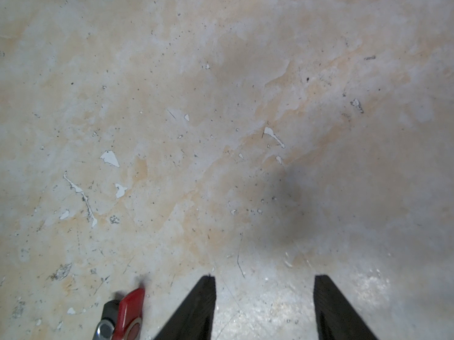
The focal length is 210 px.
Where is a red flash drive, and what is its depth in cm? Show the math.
Position in the image: (128, 328)
Edge pixels: (117, 321), (141, 324)
Apparent size = sqrt((141 - 117)^2 + (324 - 321)^2) = 24 px
Actual size: about 1.8 cm
Depth = focal length * actual size / apparent size = 210 * 1.8 / 24 = 15.8 cm
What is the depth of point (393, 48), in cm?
14.7
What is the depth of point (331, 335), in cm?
7.7
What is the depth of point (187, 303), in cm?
7.4
